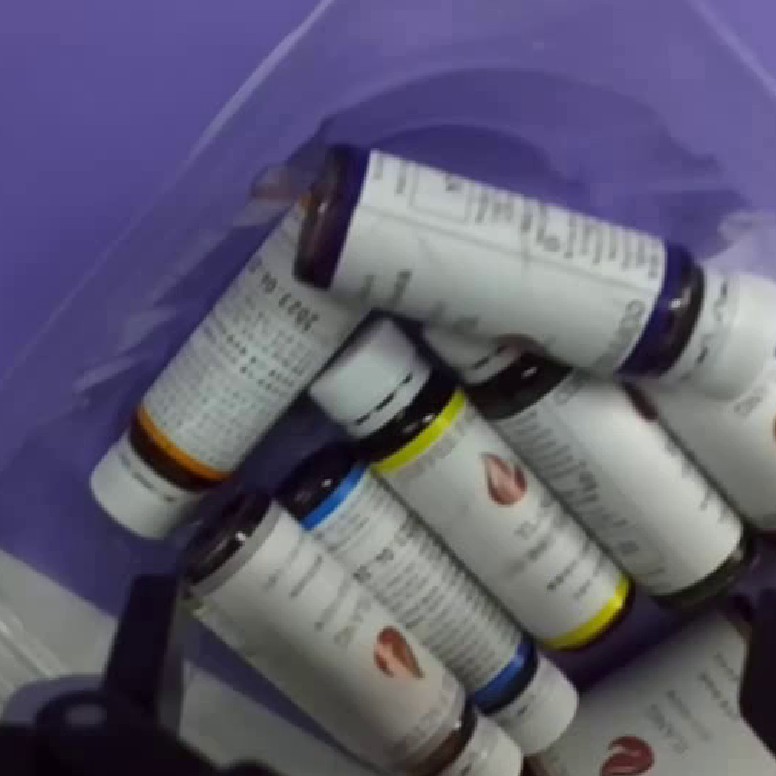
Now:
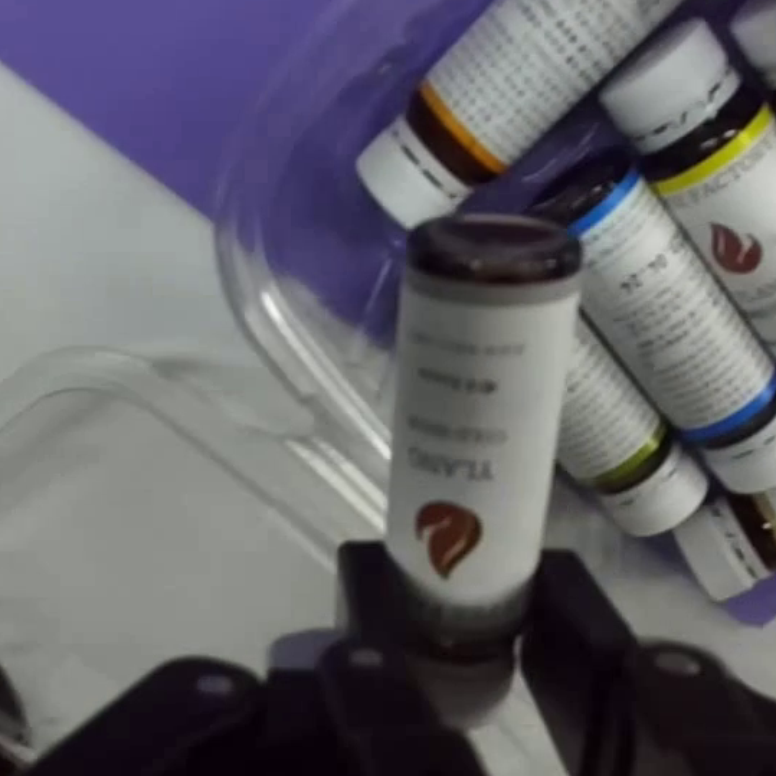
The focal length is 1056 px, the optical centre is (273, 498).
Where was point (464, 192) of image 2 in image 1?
[190, 498]
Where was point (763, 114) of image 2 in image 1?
[457, 400]
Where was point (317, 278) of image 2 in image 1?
[80, 567]
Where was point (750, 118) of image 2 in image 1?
[445, 403]
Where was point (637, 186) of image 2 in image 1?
[363, 477]
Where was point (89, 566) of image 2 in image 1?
out of view
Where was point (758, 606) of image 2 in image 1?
out of view
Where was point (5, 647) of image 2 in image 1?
out of view
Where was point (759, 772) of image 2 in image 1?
on the gripper
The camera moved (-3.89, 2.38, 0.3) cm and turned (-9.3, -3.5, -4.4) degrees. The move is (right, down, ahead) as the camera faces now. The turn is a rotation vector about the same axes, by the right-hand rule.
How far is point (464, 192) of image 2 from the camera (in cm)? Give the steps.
Same point in image 1: (190, 498)
Lens distortion: small
Without the rotation = (190, 498) rotated by (9.3, 3.5, 4.4) degrees = (261, 321)
Disparity in x = 261 - 464 = -203 px
Pixels from centre = 261 - 273 = -12 px
Depth = (focal length · move right - pixels from centre · move ahead) / disparity = (1056 · (-3.89) - (-12) · 0.3) / (-203) = (-4107.84 - (-3.6)) / (-203) = -4104.24 / (-203) = 20.2 cm
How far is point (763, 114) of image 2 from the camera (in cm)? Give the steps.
Same point in image 1: (457, 400)
Lens distortion: small
Without the rotation = (457, 400) rotated by (9.3, 3.5, 4.4) degrees = (545, 238)
Disparity in x = 545 - 763 = -218 px
Pixels from centre = 545 - 273 = 272 px
Depth = (focal length · move right - pixels from centre · move ahead) / disparity = (1056 · (-3.89) - 272 · 0.3) / (-218) = (-4107.84 - 81.6) / (-218) = -4189.44 / (-218) = 19.2 cm
